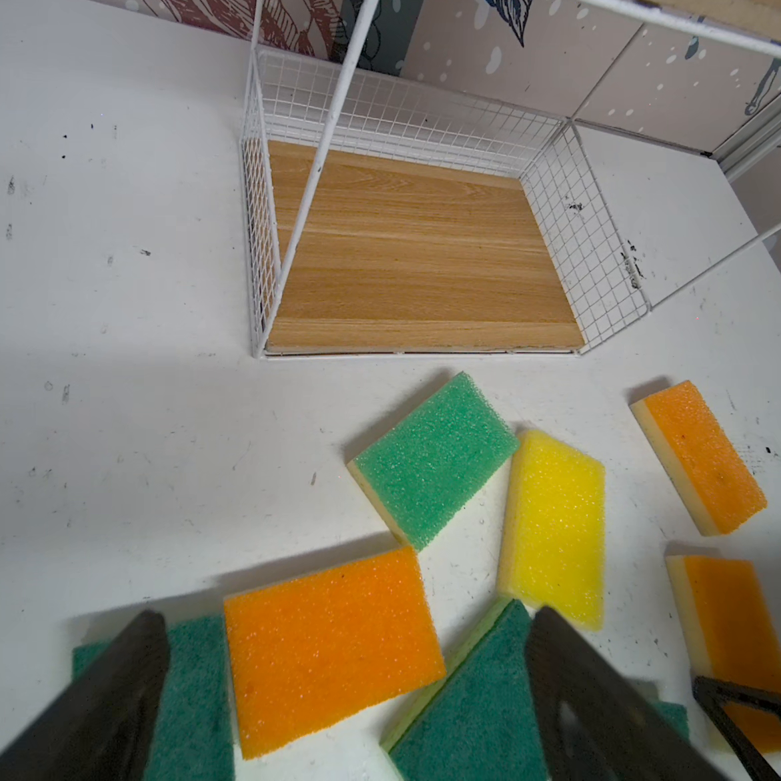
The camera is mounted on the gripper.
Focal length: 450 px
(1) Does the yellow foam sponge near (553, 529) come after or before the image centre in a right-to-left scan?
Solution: before
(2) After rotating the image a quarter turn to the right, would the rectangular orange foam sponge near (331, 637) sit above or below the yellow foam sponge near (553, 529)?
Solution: above
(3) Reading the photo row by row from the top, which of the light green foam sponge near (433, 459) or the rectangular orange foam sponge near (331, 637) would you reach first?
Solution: the light green foam sponge
